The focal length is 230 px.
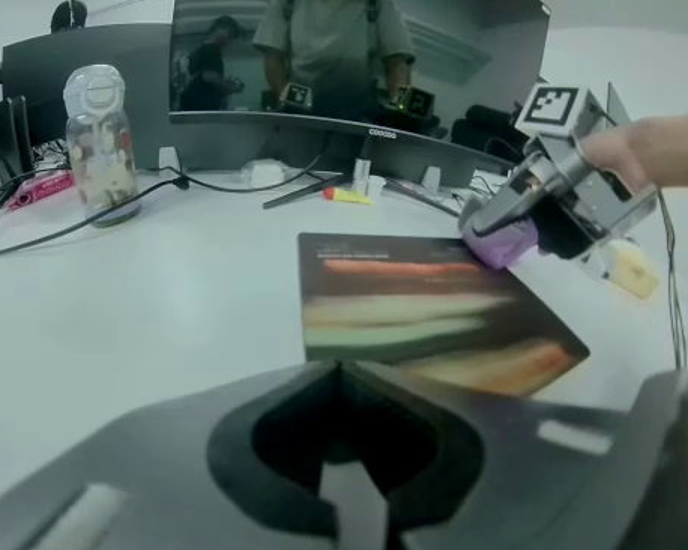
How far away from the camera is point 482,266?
0.778ft

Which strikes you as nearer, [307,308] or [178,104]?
[307,308]

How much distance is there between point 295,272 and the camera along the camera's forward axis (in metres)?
0.19

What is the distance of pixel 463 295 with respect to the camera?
191mm

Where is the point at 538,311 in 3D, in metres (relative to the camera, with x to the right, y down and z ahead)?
(0.190, 0.040, 0.186)

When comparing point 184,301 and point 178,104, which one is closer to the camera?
point 184,301

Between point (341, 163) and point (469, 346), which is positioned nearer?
point (469, 346)

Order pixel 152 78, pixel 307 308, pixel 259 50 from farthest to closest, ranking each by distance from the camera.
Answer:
1. pixel 152 78
2. pixel 259 50
3. pixel 307 308

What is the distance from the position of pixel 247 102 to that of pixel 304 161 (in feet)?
0.58

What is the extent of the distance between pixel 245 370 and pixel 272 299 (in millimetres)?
56

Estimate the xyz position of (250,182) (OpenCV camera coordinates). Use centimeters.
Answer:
(-15.2, -14.8, 32.9)

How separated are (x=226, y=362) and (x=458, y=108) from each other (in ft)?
1.50

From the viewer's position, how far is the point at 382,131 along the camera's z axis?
0.30 m

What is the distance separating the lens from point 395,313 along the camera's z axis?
16.3 centimetres

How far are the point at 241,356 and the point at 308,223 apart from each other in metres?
0.18

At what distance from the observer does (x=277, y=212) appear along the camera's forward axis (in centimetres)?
27.8

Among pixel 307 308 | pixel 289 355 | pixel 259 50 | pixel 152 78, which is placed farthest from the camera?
pixel 152 78

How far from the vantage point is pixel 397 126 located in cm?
30.4

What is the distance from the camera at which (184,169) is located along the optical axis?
0.36 meters

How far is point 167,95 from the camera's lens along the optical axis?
259 mm

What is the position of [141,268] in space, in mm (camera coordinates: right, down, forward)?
(-174, -2, 156)

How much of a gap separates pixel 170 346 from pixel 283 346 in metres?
0.07

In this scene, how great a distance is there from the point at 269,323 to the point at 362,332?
0.06 meters
